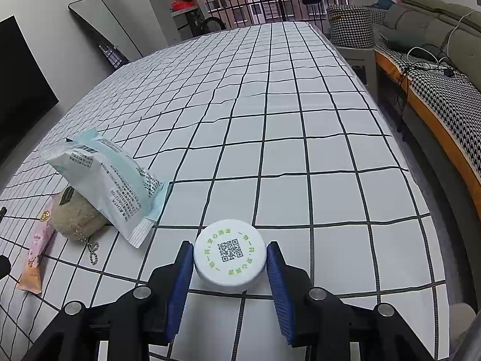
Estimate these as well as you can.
Q1. So how far away from us is the pale blue-and-white packet in this picture? Give it in meters. Return JSON.
A1. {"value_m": 0.159}

Q2. What would you say the width of the small round white lid is? Give it in meters. Return JSON.
A2. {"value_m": 0.037}

Q3. What's the distance between the pale blue-and-white packet at [124, 191] and the small round white lid at [228, 249]? Give it in meters. Return JSON.
A3. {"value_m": 0.093}

Q4. i need the depth for the small round white lid
Give it in meters. Return JSON.
A4. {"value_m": 0.117}

